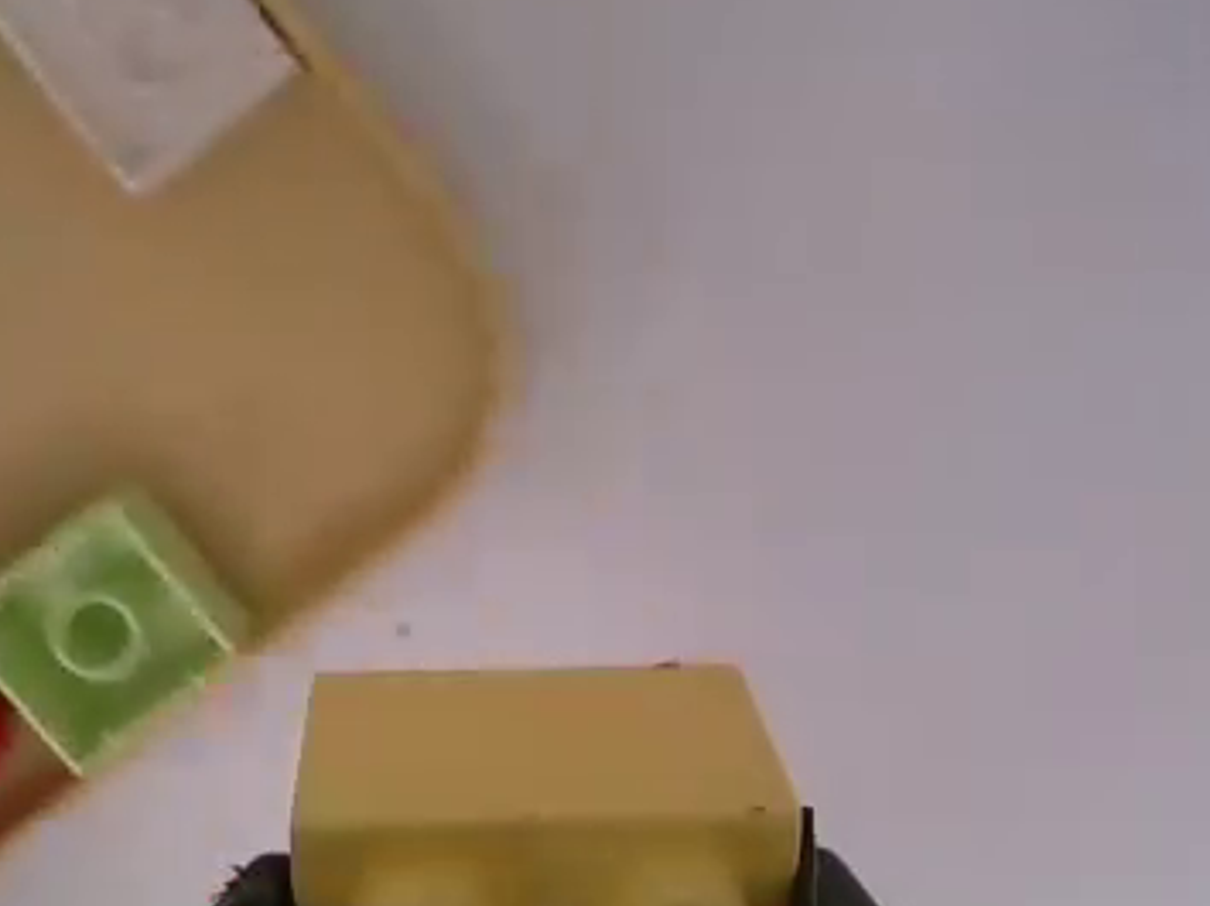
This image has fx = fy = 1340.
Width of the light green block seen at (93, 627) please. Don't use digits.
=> Four centimetres
